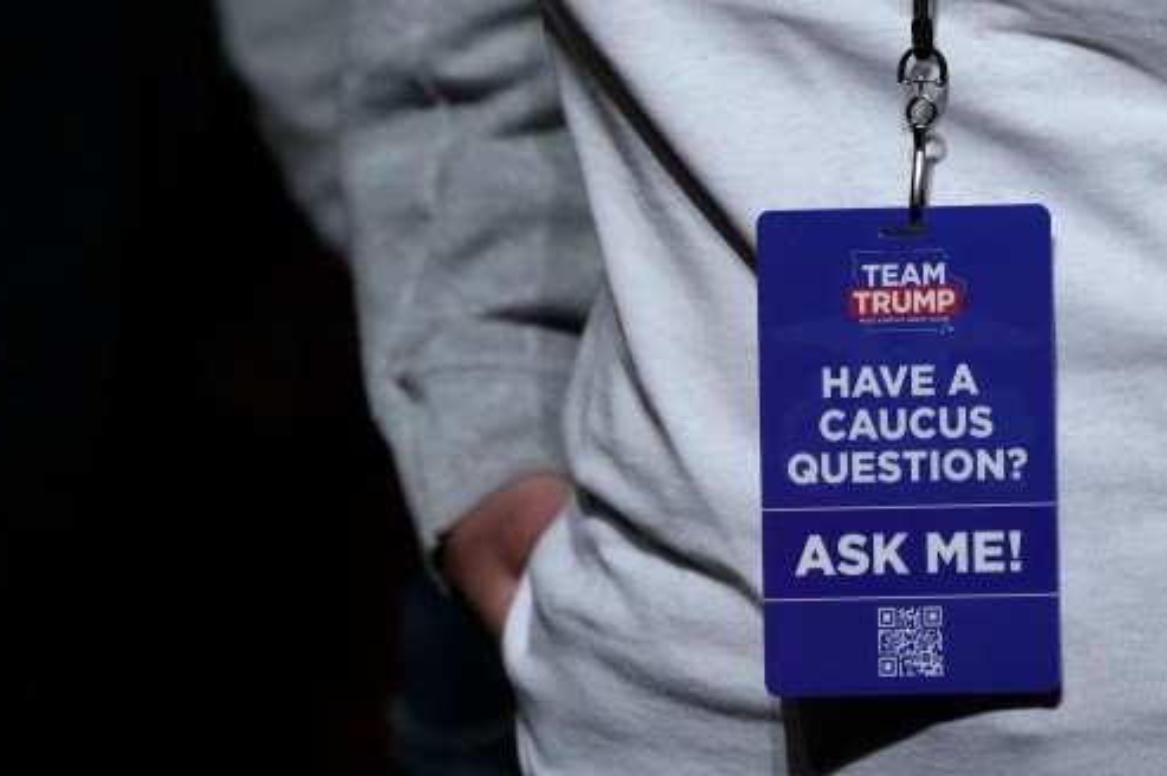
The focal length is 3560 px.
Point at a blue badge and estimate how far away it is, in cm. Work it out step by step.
Pixel: (907, 450)
Edge pixels: (903, 209), (912, 692)
Size in the image = √((912 - 903)² + (692 - 209)²) = 483 px
True size ≈ 13.6 cm
Distance from the camera = focal length · true size / size in the image = 3560 · 13.6 / 483 = 100.2 cm
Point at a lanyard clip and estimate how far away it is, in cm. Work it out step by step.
Pixel: (922, 119)
Edge pixels: (917, 225), (924, 53)
Size in the image = √((924 - 917)² + (225 - 53)²) = 172 px
True size ≈ 4.9 cm
Distance from the camera = focal length · true size / size in the image = 3560 · 4.9 / 172 = 101.4 cm
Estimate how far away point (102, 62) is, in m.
1.227
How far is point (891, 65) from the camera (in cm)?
101.1
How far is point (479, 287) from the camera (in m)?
1.249
